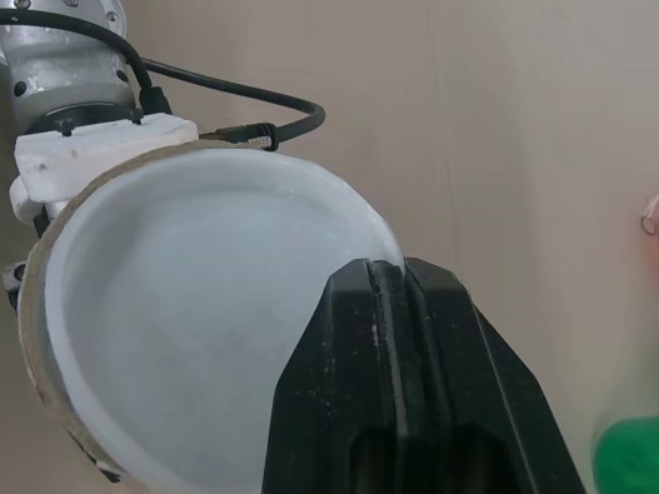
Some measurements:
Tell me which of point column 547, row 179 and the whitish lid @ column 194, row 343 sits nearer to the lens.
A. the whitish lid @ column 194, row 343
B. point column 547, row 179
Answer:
A
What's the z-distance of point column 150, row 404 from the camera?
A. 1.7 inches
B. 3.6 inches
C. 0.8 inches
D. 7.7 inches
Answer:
B
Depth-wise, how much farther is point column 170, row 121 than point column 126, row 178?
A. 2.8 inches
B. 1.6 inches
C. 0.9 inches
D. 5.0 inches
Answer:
A
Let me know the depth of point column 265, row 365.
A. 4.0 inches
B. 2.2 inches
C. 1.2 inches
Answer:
A
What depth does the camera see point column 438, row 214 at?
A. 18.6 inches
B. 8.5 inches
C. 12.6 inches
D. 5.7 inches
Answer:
C
